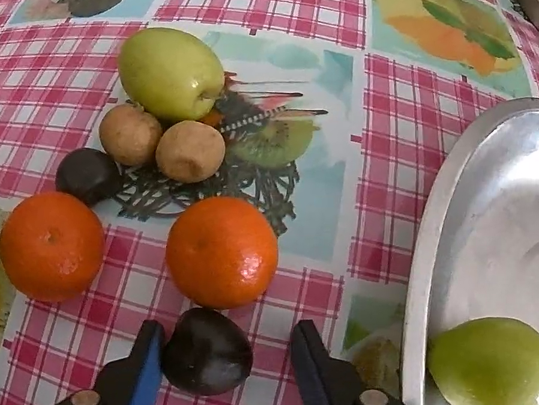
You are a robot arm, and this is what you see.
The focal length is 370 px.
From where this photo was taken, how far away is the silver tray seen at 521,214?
about 134 mm
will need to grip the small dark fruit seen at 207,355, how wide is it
about 27 mm
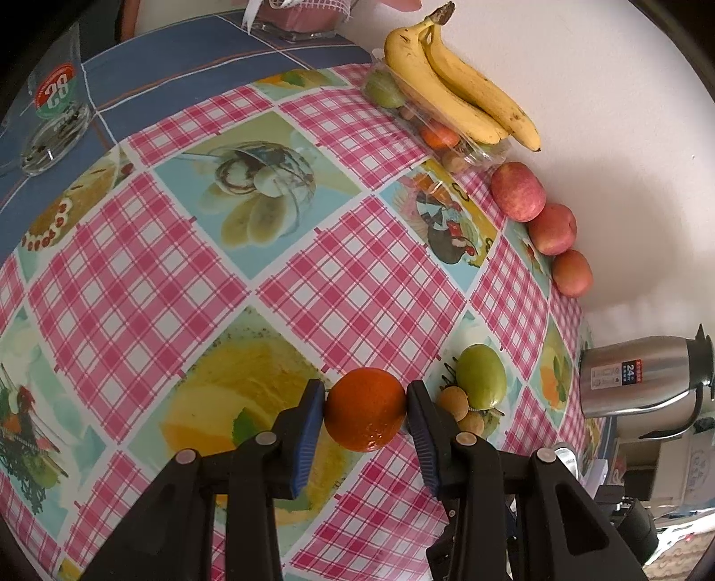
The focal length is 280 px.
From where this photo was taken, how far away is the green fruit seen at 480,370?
about 181 mm
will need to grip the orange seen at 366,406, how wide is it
about 34 mm
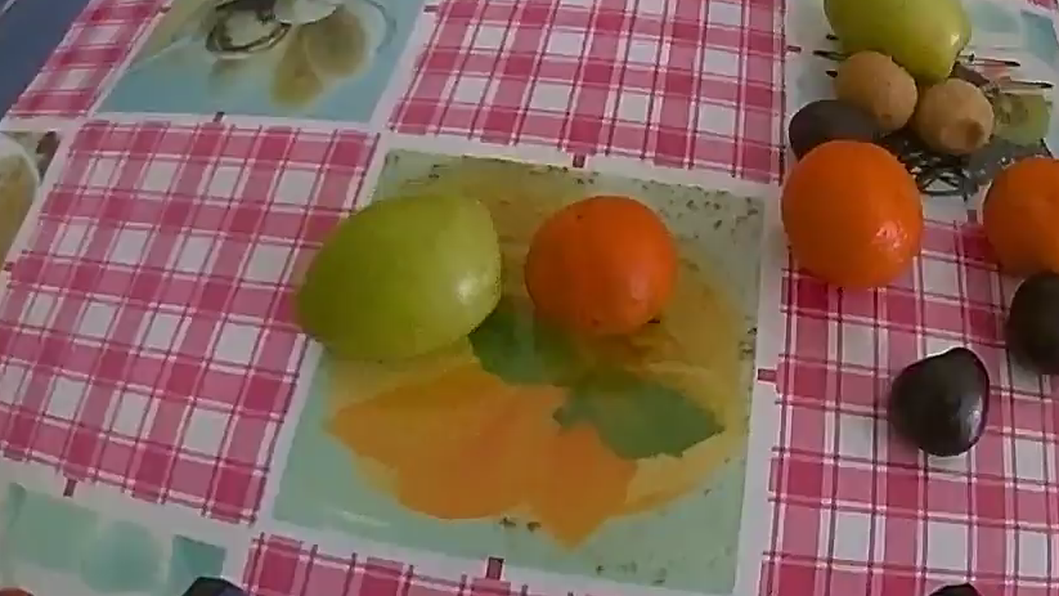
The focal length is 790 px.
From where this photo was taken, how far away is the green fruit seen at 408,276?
about 181 mm
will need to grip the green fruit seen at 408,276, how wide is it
about 52 mm
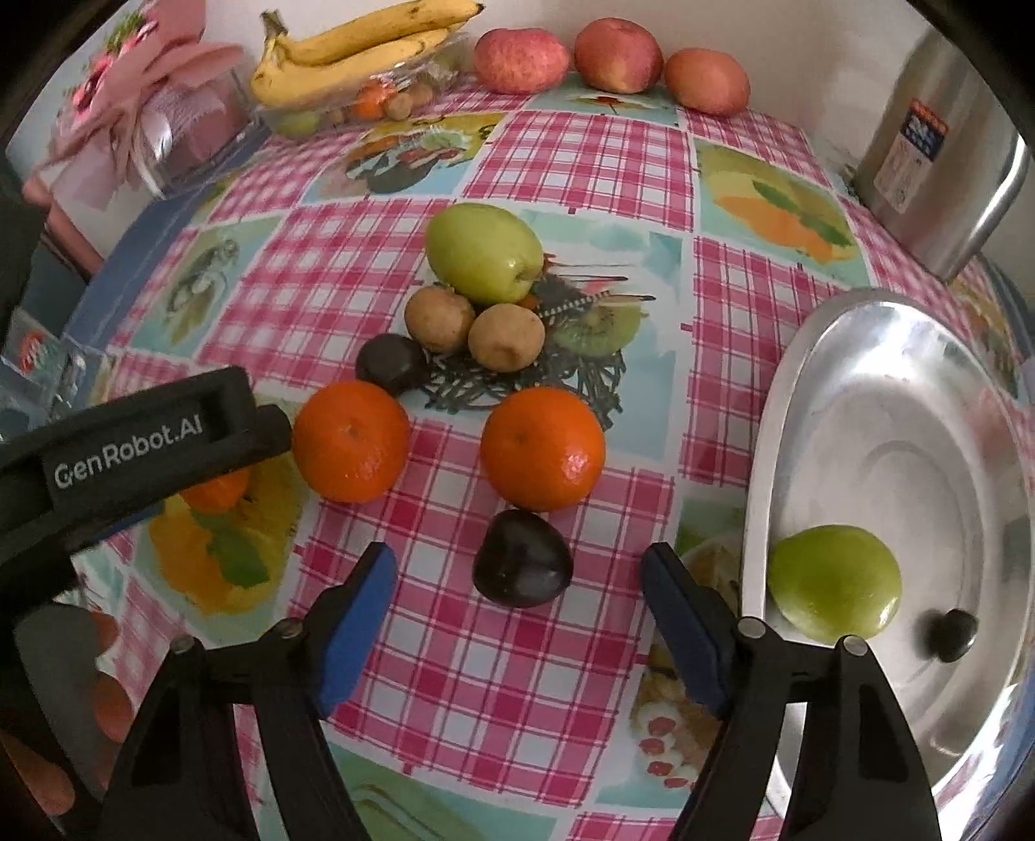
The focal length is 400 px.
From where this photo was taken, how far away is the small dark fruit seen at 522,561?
about 104 mm
